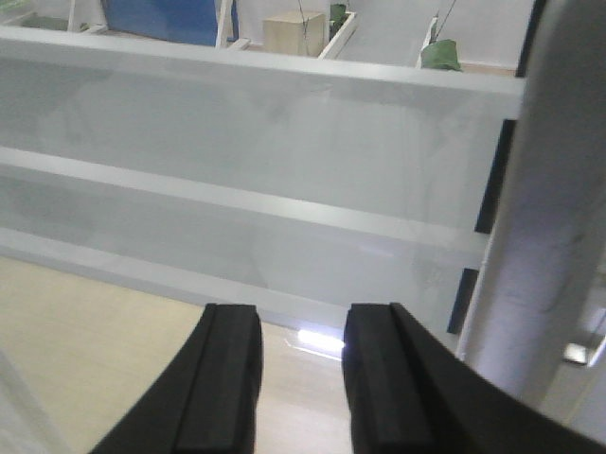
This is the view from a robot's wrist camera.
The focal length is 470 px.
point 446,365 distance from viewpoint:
0.096 metres
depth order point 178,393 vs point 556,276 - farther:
point 556,276
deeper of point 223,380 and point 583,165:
point 583,165
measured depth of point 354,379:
0.109 metres
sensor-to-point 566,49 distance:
0.157 metres
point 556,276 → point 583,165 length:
0.053 metres
